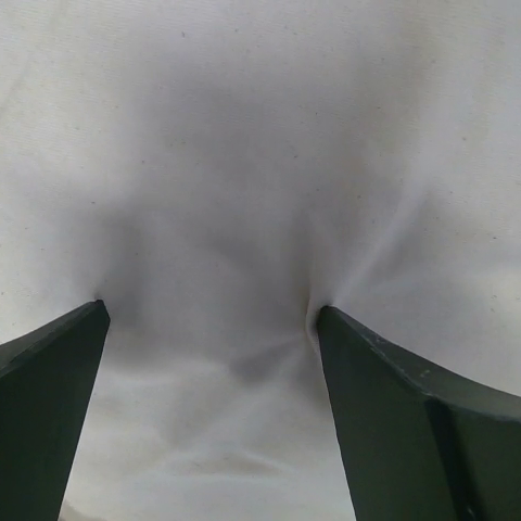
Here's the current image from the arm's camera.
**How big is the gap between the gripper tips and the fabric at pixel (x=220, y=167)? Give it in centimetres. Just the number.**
5.1

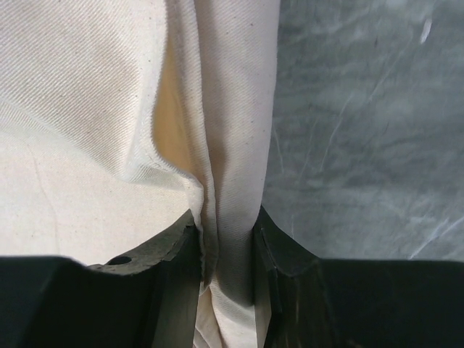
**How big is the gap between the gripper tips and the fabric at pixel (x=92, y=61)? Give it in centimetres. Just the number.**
9.8

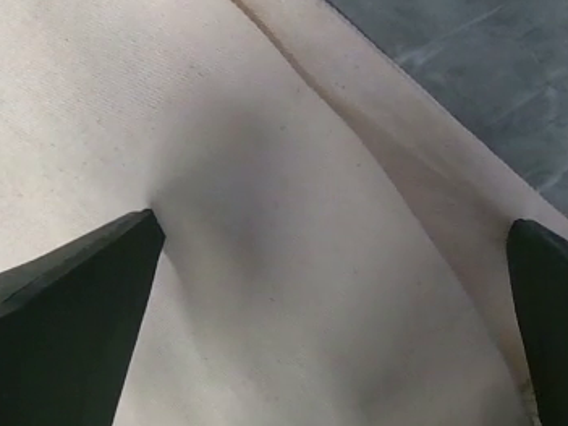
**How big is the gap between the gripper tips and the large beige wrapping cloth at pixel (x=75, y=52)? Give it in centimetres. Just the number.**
7.1

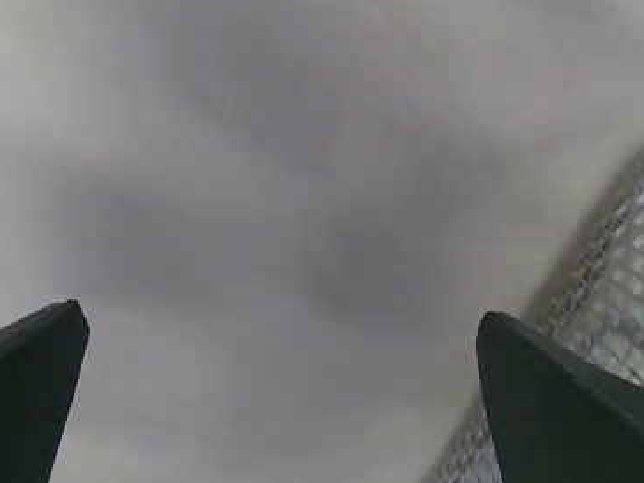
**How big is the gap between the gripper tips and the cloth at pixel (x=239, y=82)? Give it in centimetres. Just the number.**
7.1

